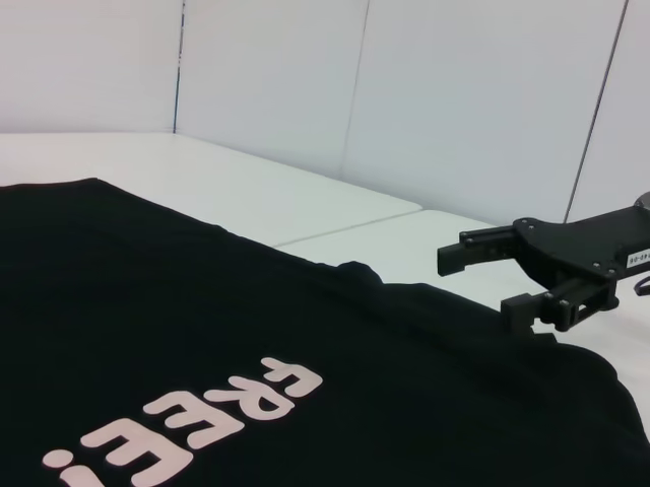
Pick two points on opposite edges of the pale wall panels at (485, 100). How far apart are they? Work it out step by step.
Physical size: about 33.3 cm
Edges: (360, 81), (590, 116)
Size in the image = sqrt((590 - 360)^2 + (116 - 81)^2) = 233 px
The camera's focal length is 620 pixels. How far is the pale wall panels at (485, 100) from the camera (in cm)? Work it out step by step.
Distance = focal length * physical size / size in the image = 620 * 33.3 / 233 = 88.6 cm
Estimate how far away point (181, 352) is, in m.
0.395
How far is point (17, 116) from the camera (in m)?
0.950
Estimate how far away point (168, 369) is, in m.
0.372
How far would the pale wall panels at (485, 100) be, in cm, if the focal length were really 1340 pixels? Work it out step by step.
Distance = focal length * physical size / size in the image = 1340 * 33.3 / 233 = 191.5 cm
